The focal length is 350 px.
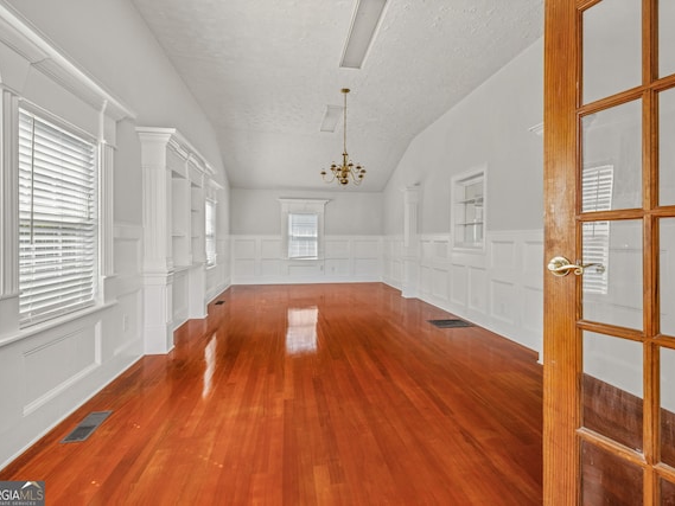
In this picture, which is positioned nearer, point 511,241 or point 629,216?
point 629,216

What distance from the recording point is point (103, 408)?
7.92 feet

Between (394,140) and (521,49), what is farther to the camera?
(394,140)

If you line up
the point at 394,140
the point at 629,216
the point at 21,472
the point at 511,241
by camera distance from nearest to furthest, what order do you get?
the point at 629,216
the point at 21,472
the point at 511,241
the point at 394,140

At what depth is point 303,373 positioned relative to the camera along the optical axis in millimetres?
2988

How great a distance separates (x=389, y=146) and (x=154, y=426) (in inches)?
257

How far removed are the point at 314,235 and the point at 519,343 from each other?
251 inches

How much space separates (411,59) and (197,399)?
13.6ft

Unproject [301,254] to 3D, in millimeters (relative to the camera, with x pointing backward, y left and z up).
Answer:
(-9364, 927, -33)

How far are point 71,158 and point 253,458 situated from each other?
2.24 metres

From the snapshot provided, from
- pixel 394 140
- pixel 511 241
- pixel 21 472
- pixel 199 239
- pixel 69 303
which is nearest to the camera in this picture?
pixel 21 472

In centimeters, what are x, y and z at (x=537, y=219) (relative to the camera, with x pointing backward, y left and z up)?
(-346, -201, 33)

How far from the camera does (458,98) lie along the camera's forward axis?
16.6 feet

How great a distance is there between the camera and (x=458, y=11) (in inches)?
127

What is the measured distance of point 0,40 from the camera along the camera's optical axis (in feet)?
5.69

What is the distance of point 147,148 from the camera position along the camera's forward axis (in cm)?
351

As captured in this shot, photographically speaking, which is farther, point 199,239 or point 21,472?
point 199,239

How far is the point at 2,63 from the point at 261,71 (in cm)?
316

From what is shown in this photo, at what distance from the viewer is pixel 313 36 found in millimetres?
3755

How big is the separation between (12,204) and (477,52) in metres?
4.29

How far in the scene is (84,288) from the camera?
2581 millimetres

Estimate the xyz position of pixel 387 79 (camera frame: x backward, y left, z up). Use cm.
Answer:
(-471, -68, 232)

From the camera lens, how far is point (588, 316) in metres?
1.06
